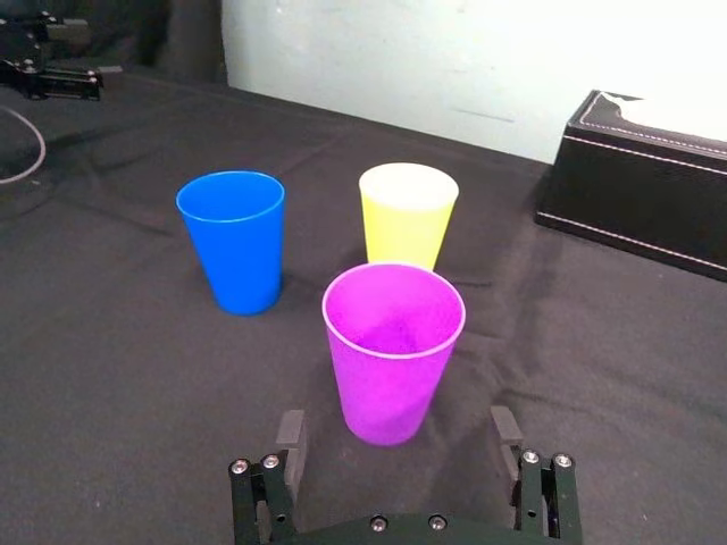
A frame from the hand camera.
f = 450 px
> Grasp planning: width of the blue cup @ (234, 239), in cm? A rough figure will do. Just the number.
5
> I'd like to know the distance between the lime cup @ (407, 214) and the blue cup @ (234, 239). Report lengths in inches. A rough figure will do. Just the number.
4
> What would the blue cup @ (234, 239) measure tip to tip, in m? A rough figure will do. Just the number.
0.10
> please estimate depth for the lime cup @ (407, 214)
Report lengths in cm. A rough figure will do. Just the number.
27
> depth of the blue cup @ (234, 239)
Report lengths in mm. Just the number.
258
